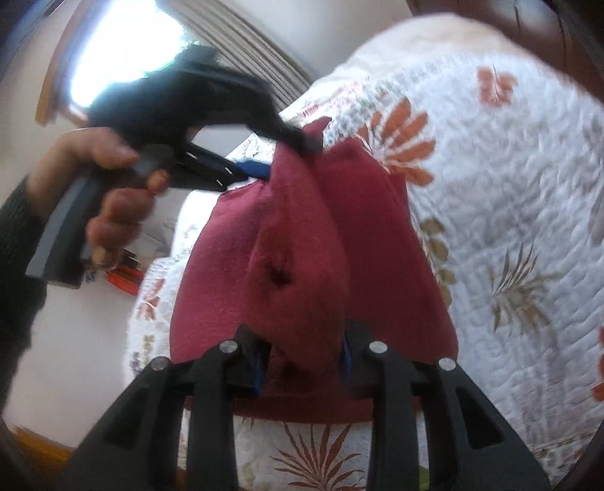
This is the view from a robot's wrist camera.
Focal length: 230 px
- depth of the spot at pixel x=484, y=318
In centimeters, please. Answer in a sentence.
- The camera sees the spot at pixel x=484, y=318 at a depth of 15.0 cm.
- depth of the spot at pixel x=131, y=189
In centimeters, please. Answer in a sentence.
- The camera sees the spot at pixel x=131, y=189 at a depth of 11.3 cm.
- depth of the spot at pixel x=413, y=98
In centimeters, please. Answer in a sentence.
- The camera sees the spot at pixel x=413, y=98 at a depth of 23.7 cm.
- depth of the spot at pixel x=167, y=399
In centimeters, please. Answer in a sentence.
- The camera sees the spot at pixel x=167, y=399 at a depth of 5.1 cm.
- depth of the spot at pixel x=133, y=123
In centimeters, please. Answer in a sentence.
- The camera sees the spot at pixel x=133, y=123 at a depth of 9.5 cm.
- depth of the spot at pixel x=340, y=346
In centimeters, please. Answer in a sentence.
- The camera sees the spot at pixel x=340, y=346 at a depth of 8.7 cm.
